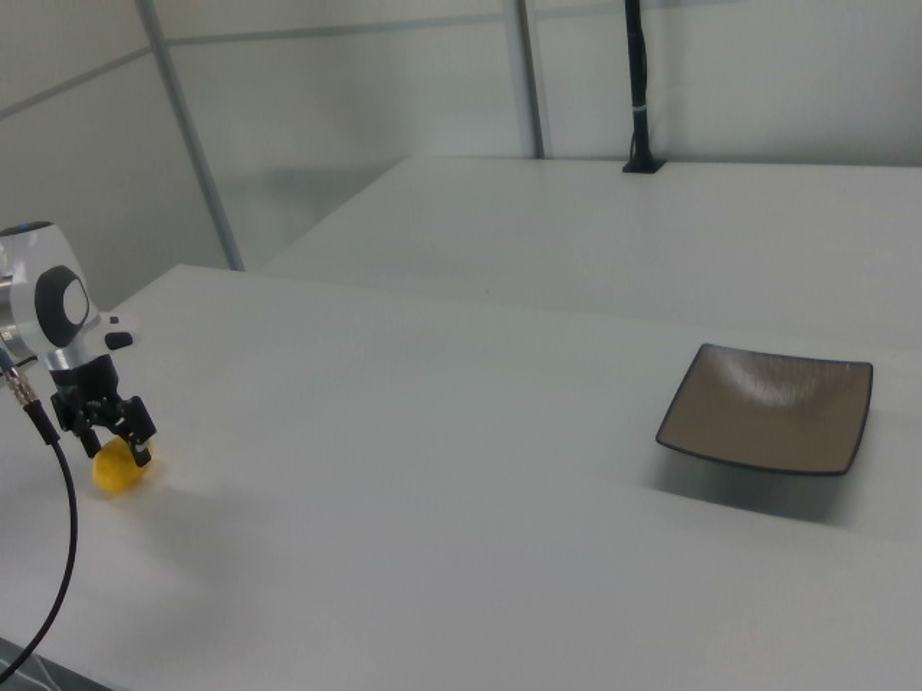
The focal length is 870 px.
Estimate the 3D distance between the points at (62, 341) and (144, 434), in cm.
20.1
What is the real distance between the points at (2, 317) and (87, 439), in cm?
30.3
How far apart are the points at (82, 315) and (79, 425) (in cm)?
22.0
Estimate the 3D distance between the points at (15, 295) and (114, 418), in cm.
24.9
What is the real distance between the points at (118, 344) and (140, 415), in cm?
10.0
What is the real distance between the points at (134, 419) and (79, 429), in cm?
11.4
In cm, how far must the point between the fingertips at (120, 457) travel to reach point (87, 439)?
5.2
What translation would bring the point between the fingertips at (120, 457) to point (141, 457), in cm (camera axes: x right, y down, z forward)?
4.3, -0.5, -3.5
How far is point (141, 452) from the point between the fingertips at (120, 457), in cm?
6.0
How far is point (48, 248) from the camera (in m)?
1.036
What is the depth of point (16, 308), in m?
0.968
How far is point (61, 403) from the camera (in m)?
1.194
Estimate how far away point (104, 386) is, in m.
1.141
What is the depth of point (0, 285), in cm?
98.0
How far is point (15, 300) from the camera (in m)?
0.969
